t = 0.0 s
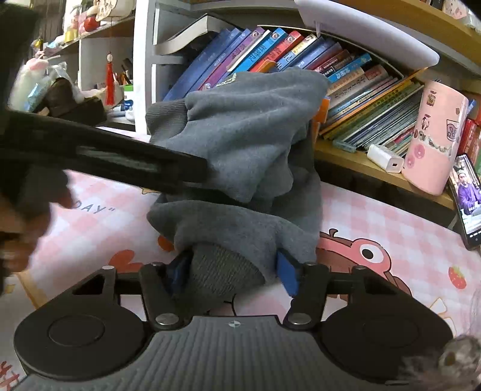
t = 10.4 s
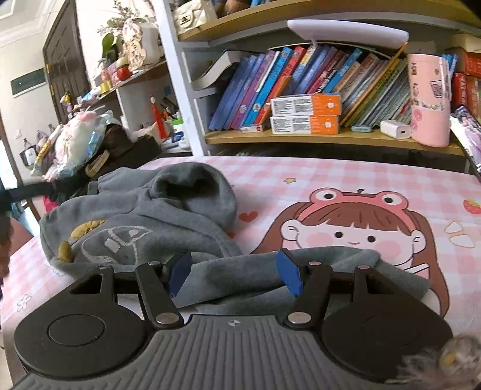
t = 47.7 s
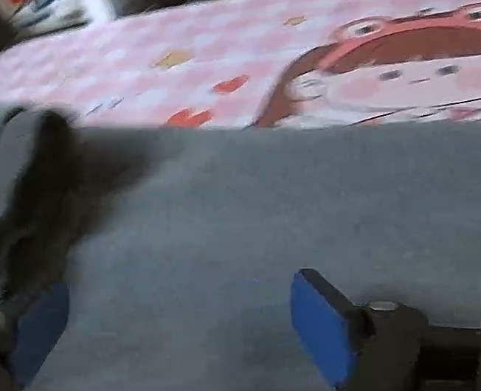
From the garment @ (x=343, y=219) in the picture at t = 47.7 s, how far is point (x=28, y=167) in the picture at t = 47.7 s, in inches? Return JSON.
{"answer_in": 6}
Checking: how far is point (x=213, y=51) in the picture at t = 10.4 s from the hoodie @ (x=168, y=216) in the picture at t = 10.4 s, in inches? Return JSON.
{"answer_in": 23}
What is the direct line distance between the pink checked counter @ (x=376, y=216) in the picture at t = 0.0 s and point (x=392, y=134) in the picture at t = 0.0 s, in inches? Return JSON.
{"answer_in": 7}
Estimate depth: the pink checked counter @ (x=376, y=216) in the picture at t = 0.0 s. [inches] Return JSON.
{"answer_in": 10}
